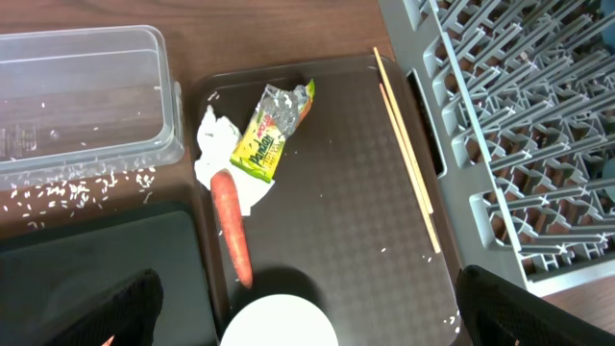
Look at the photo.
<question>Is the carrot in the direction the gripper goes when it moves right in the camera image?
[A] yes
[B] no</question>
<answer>B</answer>
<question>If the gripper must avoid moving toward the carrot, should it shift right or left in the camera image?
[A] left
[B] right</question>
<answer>B</answer>
